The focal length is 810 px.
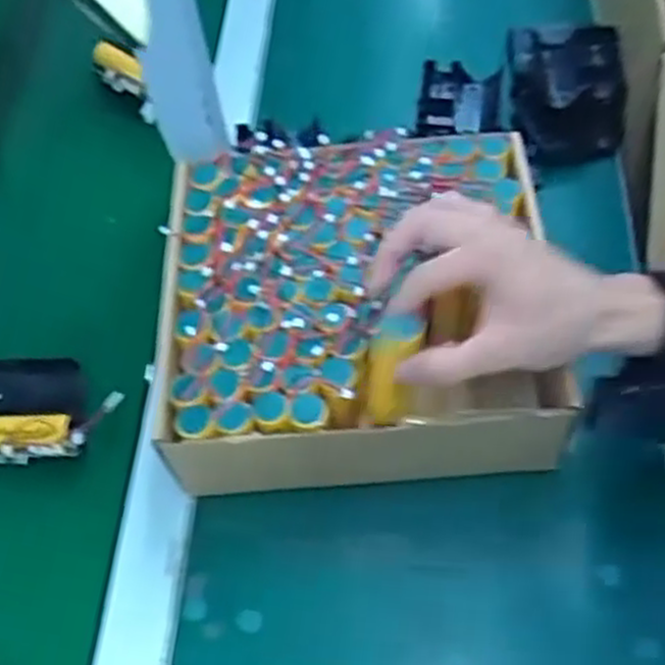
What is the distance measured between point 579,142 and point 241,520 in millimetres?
401

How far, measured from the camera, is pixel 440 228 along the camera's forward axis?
43.3 centimetres

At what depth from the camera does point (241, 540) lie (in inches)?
19.69

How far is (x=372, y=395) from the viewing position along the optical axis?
49.6cm

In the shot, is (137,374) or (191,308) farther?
(137,374)

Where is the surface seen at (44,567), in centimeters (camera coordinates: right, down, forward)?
(-35.6, 29.1, 98.0)

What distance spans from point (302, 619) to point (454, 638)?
8.9 centimetres

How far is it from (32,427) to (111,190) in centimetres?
32.9

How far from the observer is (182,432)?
18.09 inches

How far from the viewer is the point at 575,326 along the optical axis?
0.413 m

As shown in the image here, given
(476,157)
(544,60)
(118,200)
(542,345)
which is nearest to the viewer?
(542,345)

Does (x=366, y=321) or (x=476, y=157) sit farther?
(x=476, y=157)

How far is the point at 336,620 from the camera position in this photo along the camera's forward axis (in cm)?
45.8

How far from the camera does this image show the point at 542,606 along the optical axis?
0.455 m

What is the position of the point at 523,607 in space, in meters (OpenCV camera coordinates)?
(0.112, 0.160, 0.456)

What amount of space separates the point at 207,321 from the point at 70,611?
649mm

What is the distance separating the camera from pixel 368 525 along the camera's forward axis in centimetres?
49.0

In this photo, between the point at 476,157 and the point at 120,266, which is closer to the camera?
the point at 476,157

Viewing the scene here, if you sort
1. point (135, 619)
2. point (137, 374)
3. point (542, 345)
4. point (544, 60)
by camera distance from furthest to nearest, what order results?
point (137, 374)
point (544, 60)
point (135, 619)
point (542, 345)

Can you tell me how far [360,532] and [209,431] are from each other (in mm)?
114

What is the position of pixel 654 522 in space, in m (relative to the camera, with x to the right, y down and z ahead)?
(0.193, 0.114, 0.474)

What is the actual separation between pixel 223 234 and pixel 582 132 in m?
0.309

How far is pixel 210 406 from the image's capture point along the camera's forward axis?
1.534 ft
